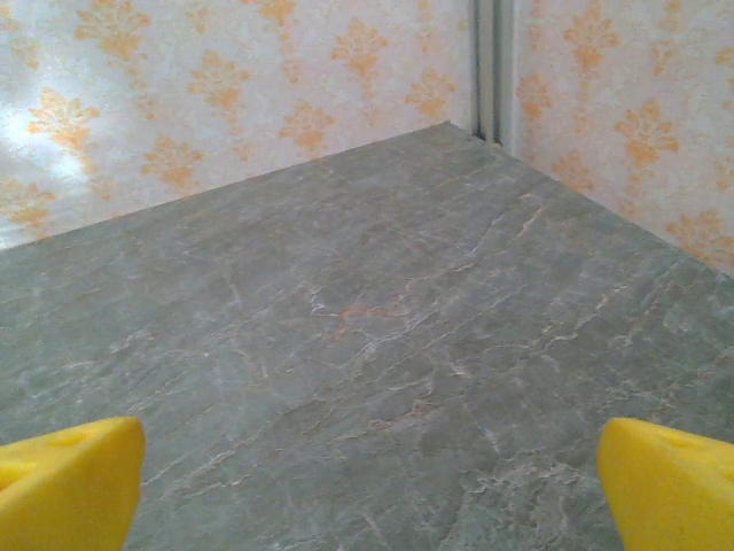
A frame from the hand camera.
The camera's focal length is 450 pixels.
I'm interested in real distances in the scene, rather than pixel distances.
Query: Please compute the straight-line distance between pixel (552, 312) and pixel (673, 467). No need to be exact.
Result: Approx. 7 inches
Query: From pixel (603, 165), how far is pixel (580, 386)? No need to be exact.
Result: Approx. 10 inches
Query: Pixel (202, 106) closer than 40 inches to the lens? (Y/N)
Result: Y
